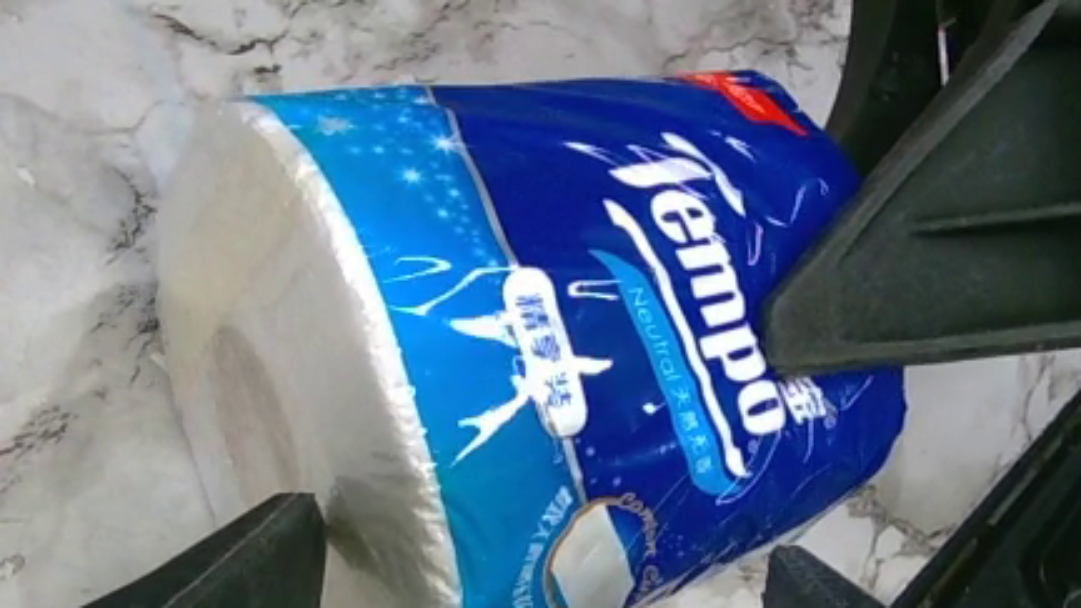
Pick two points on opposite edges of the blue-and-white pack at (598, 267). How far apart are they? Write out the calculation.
Physical size ~ 9.0 cm
Edges: (540, 87), (698, 575)
Size in pixels = sqrt((698 - 540)**2 + (575 - 87)**2) = 513 px
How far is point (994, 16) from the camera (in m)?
0.183
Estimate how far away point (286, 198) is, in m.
0.135
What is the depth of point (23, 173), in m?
0.200
